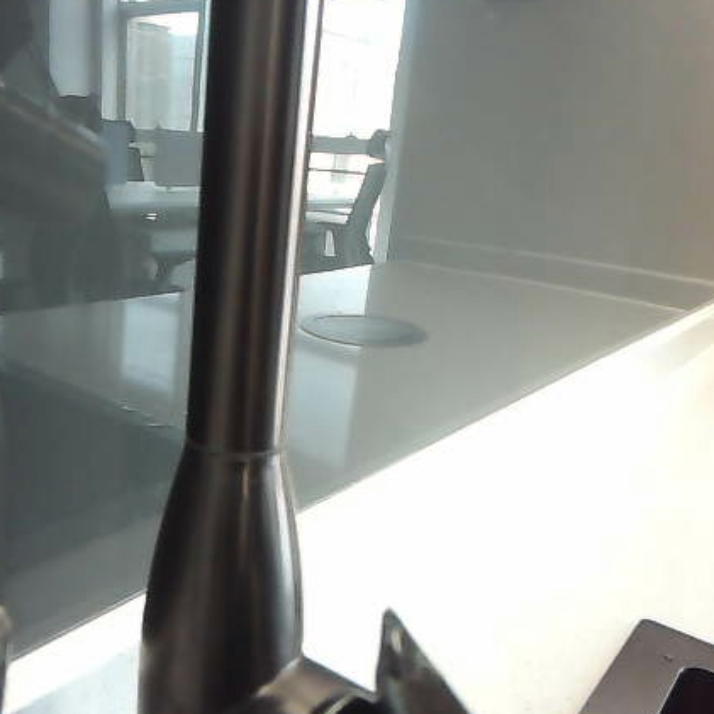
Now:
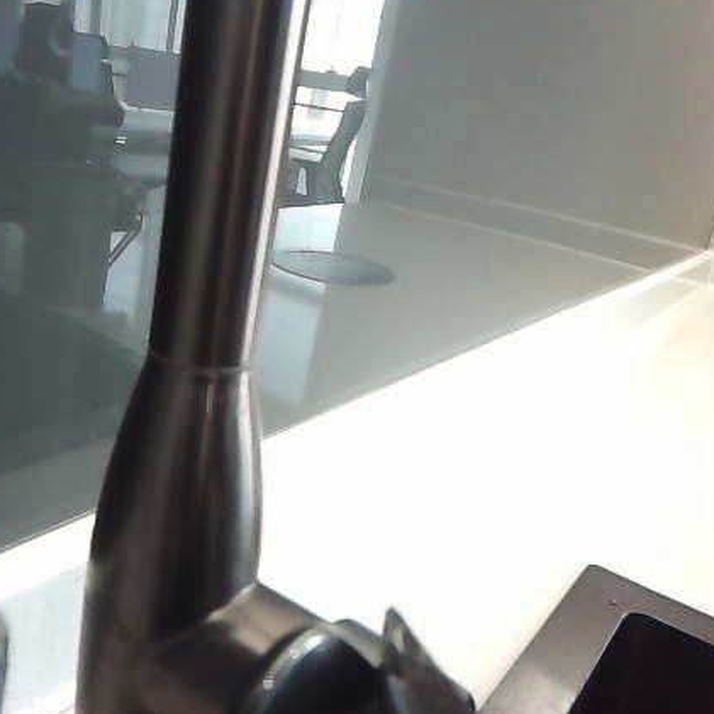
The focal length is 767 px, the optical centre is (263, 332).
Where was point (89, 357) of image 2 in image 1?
[132, 444]
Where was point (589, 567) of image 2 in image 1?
[642, 622]
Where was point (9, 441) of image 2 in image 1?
[62, 529]
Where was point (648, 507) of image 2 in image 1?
[697, 557]
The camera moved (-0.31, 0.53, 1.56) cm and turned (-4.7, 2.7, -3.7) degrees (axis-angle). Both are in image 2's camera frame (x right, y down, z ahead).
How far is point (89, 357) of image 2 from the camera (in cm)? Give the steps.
In image 1: (132, 444)
Lens distortion: small
Corrected for the turn = (132, 444) rotated by (4.7, -2.7, 3.7) degrees = (91, 371)
Disparity in y = 371 - 357 = 14 px
Pixels from centre = 371 - 332 = 39 px
Depth = (focal length × move down - pixels from centre × move ahead) / disparity = (767 × 0.53 - 39 × 1.56) / 14 = (406.51 - 60.84) / 14 = 345.67 / 14 = 24.7 cm
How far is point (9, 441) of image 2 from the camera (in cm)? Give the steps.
In image 1: (62, 529)
Lens distortion: small
Corrected for the turn = (62, 529) rotated by (4.7, -2.7, 3.7) degrees = (16, 451)
Disparity in y = 451 - 441 = 10 px
Pixels from centre = 451 - 332 = 119 px
Depth = (focal length × move down - pixels from centre × move ahead) / disparity = (767 × 0.53 - 119 × 1.56) / 10 = (406.51 - 185.64) / 10 = 220.87 / 10 = 22.1 cm
